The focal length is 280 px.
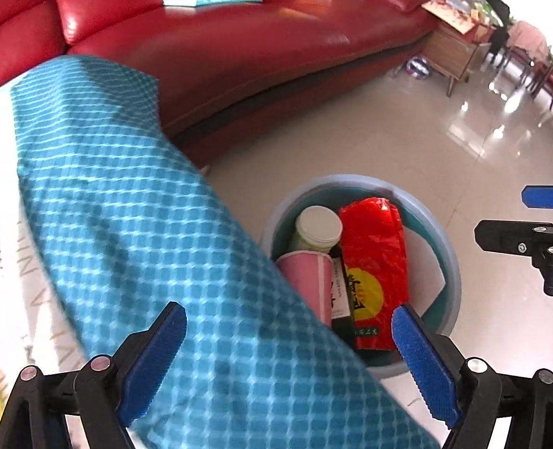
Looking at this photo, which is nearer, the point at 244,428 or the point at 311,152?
the point at 244,428

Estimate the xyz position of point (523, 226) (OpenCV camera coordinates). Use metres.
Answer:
(0.125, 0.000, 0.103)

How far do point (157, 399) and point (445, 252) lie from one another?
325 millimetres

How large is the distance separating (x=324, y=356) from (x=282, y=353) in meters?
0.028

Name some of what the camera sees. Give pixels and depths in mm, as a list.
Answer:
- blue checked cloth (134, 232): 187 mm

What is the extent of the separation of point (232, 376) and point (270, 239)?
150 mm

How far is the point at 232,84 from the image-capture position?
546 mm

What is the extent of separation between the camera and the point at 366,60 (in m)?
0.901

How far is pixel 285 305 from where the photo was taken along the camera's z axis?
178mm

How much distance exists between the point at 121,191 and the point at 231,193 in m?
0.624

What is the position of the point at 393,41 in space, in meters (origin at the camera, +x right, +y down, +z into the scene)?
(0.485, -0.782, 0.942)

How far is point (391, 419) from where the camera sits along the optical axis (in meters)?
0.140

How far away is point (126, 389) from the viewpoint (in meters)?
0.059

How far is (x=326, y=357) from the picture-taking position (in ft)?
0.528

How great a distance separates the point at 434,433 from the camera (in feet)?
1.644

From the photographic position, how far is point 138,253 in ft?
0.593

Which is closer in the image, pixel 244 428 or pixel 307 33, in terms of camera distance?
pixel 244 428

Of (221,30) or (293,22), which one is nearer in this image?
(221,30)
